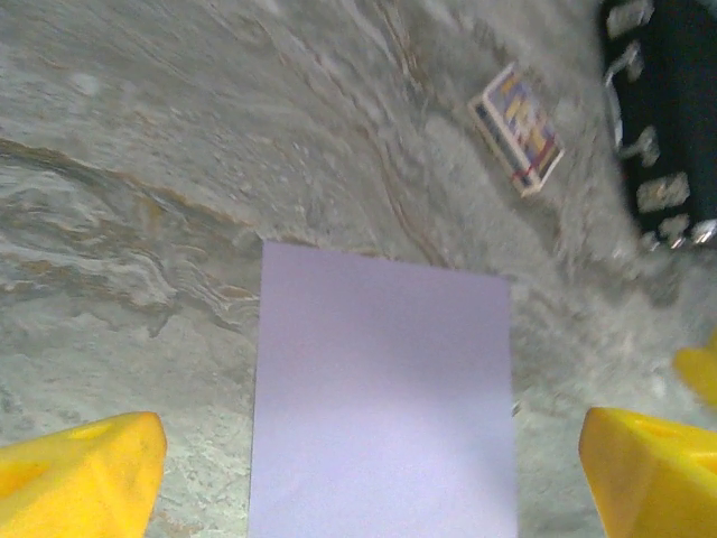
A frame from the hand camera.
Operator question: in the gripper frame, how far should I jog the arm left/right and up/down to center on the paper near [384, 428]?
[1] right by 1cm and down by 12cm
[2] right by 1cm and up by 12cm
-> [1] right by 1cm and down by 12cm
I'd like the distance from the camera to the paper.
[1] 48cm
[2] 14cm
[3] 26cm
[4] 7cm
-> [3] 26cm
